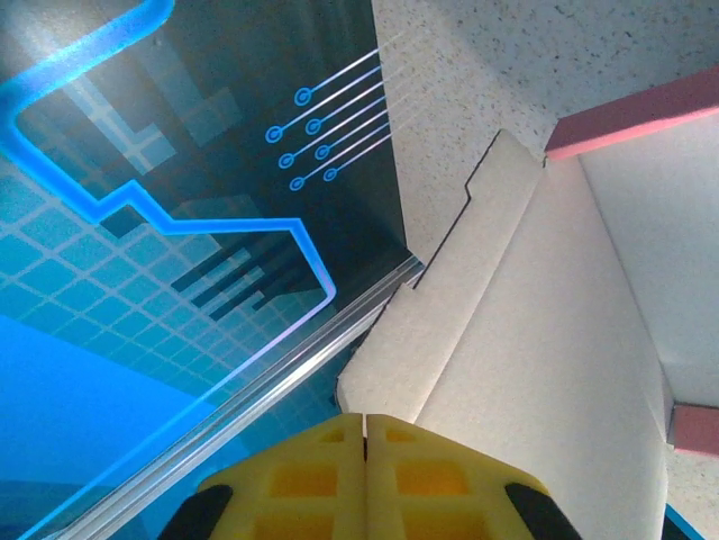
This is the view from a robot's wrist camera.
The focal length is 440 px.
need distance the surface at 25,440 to the surface at 698,474 69.9 cm
For this image, determine the depth of the surface at 227,288. 52.1 cm
Camera-to-surface at 25,440 range? 48.2 cm
